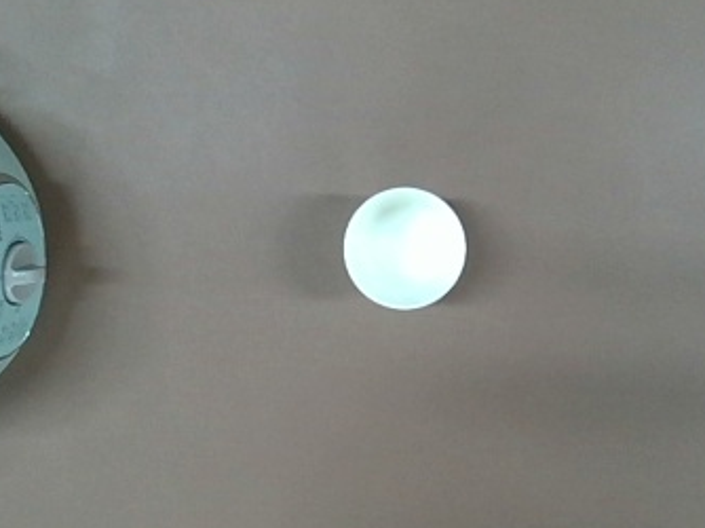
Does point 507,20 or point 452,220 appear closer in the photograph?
point 452,220

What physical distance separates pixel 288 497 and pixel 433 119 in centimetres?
30.4

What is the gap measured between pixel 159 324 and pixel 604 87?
1.205 ft

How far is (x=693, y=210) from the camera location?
0.59 m

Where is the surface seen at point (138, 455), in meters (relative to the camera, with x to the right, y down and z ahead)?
(-0.163, 0.146, 0.624)

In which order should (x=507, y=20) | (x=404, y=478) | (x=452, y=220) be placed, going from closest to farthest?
(x=452, y=220), (x=507, y=20), (x=404, y=478)

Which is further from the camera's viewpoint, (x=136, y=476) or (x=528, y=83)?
(x=136, y=476)

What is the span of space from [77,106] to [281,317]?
0.696ft

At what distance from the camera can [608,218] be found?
0.59 metres

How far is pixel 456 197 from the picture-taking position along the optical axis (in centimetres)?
59.5

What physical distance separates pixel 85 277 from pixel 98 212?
5.0cm

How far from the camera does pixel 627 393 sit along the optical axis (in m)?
0.61

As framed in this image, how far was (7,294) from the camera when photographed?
516mm

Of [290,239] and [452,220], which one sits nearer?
[452,220]

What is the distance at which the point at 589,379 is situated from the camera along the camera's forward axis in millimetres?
606

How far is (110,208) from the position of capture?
604 mm

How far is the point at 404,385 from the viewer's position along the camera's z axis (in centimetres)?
61.1

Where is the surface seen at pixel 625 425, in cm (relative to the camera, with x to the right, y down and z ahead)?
(20.6, 12.2, 60.9)

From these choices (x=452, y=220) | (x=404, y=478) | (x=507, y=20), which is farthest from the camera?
(x=404, y=478)

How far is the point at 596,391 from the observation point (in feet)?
1.99

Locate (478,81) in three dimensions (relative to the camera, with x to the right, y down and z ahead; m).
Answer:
(0.090, -0.130, 0.585)

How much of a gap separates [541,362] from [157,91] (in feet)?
1.13

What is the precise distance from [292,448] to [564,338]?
22.1 centimetres
